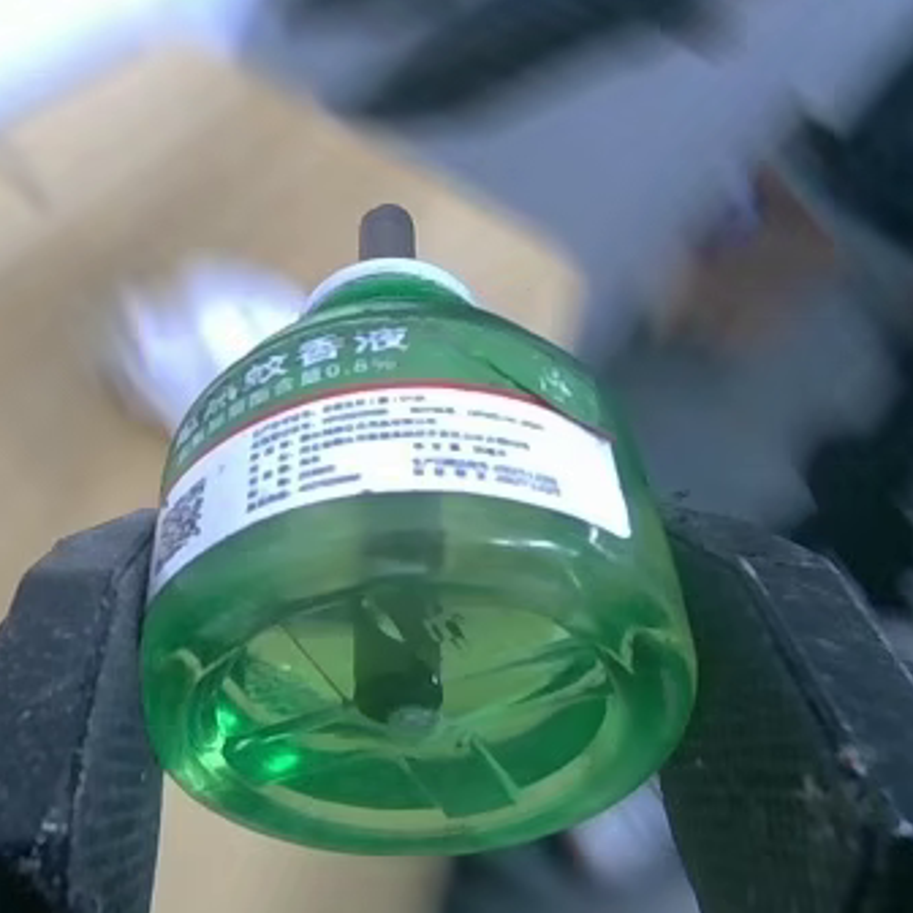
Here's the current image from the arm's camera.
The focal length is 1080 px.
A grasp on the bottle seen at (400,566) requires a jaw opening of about 46 mm.
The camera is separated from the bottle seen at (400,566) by 68 mm.
